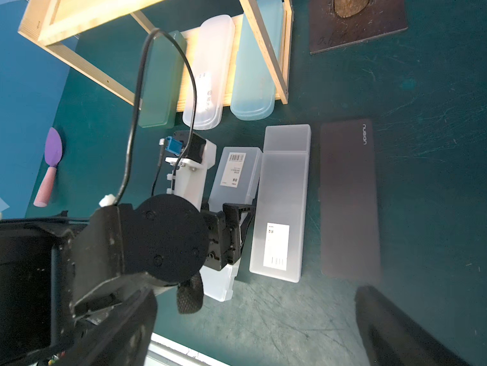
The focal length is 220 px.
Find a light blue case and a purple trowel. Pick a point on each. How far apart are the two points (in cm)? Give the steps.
Light blue case: pixel (254, 92), depth ~ 35.6 cm
Purple trowel: pixel (54, 149), depth ~ 60.4 cm
Difference in the image plane ~ 56.2 cm
Depth difference = 60.4 - 35.6 = 24.8 cm
Total distance = sqrt(difference in the image plane**2 + depth difference**2) = sqrt(56.2**2 + 24.8**2) = 61.4 cm
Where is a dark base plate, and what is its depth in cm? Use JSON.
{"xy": [381, 19], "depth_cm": 34.1}
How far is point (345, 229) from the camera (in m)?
0.281
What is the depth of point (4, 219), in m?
0.135
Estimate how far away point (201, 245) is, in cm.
15.7
